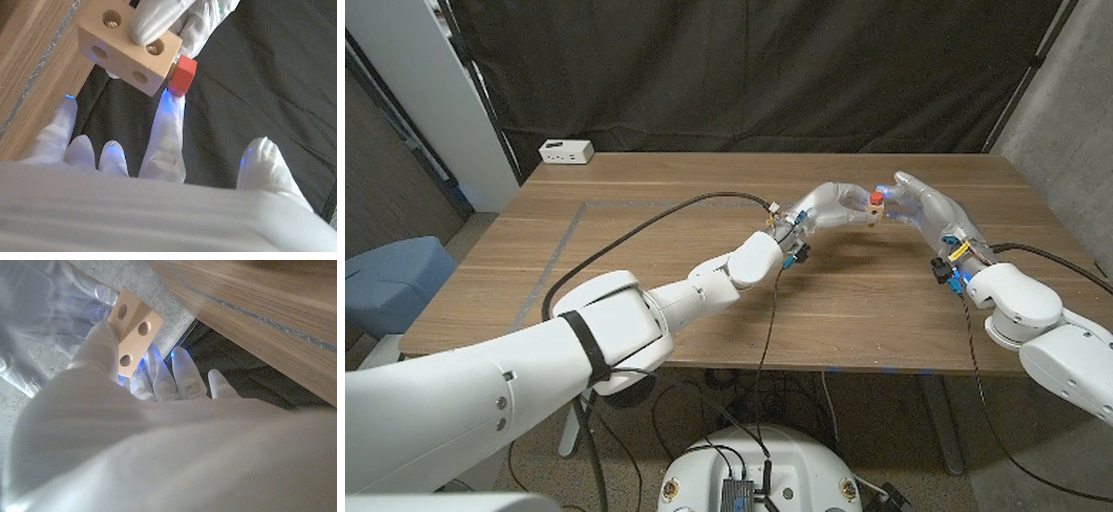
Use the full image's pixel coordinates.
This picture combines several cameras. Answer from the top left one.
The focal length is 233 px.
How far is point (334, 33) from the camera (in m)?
0.758
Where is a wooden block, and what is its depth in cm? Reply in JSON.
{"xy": [128, 49], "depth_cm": 13.5}
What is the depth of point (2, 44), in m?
0.271
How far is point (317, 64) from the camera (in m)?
0.741
